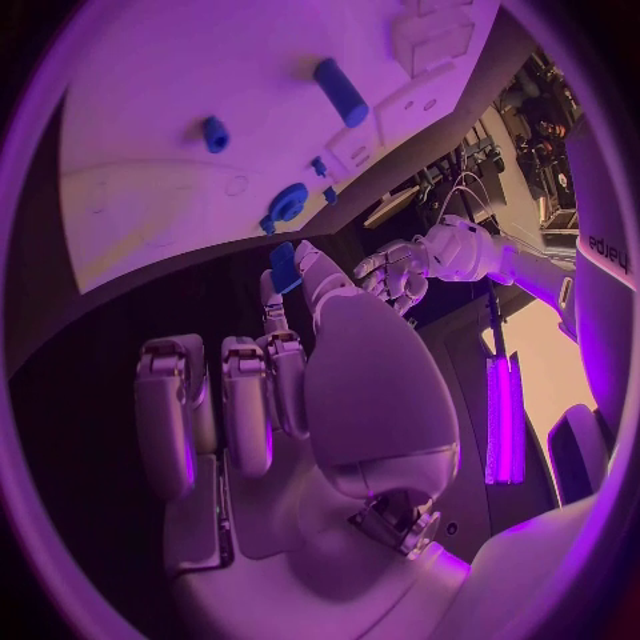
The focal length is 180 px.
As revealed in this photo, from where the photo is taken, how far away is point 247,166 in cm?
12.7

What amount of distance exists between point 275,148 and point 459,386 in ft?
7.426

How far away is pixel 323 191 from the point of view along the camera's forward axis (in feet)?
0.928

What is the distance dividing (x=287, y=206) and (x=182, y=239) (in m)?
0.135

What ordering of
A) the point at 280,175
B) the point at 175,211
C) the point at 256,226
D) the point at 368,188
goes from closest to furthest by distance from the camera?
the point at 175,211, the point at 280,175, the point at 256,226, the point at 368,188

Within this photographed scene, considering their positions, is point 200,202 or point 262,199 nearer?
point 200,202

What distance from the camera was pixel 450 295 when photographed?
7.953 ft

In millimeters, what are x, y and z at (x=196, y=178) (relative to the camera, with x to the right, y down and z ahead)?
(-89, -86, 101)

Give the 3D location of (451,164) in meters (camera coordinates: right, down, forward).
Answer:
(0.597, -0.546, 0.536)

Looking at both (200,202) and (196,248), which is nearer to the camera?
(200,202)

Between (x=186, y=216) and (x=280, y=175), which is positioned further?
(x=280, y=175)

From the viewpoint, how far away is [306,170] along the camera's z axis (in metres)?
0.192

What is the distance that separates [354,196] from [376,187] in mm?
84

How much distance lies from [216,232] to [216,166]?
97mm

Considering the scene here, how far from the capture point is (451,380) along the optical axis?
169.0 cm

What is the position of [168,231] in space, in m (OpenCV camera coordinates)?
(-0.135, -0.066, 0.126)

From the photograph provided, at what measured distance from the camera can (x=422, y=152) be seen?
0.336m

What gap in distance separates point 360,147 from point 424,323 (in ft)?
10.678

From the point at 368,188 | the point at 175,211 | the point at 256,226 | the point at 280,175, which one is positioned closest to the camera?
the point at 175,211

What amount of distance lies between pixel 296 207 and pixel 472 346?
2.550 meters

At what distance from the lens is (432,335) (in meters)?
2.530

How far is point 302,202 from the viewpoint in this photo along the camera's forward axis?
9.02 inches

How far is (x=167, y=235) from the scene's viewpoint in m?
0.128
